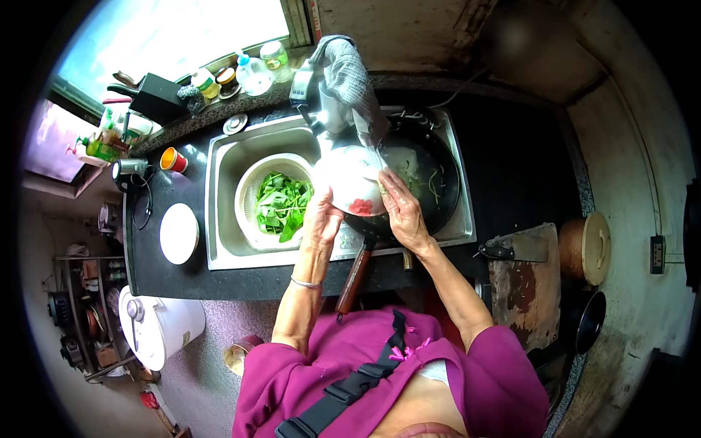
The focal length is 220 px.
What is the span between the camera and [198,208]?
1.780ft

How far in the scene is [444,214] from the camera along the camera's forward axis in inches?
22.34

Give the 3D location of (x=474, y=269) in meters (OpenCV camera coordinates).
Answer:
(0.314, 0.100, 0.558)

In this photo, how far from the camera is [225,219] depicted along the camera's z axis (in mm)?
608

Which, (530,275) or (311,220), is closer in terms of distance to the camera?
(311,220)

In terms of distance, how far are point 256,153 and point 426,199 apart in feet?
1.800

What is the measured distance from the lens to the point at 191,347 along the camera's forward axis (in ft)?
4.096

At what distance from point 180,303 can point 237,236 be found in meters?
1.038

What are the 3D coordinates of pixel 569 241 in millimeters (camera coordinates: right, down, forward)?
(647, 25, 467)

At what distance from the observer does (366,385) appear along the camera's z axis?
0.680ft

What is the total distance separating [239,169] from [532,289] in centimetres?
100.2

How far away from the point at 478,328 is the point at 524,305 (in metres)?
0.333

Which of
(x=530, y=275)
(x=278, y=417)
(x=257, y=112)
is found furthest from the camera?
(x=257, y=112)

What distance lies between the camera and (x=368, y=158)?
41.1cm

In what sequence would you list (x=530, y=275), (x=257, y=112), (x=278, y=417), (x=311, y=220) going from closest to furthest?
(x=278, y=417)
(x=311, y=220)
(x=530, y=275)
(x=257, y=112)

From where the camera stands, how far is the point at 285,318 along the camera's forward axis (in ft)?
1.170

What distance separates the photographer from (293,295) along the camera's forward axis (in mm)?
360

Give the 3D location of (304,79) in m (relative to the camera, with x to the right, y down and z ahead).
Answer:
(-0.154, -0.416, 0.486)

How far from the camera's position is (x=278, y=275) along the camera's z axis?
543mm

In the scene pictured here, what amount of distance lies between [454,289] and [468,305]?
41 mm

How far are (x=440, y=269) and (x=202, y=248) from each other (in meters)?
0.624

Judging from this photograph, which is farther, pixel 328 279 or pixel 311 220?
pixel 328 279
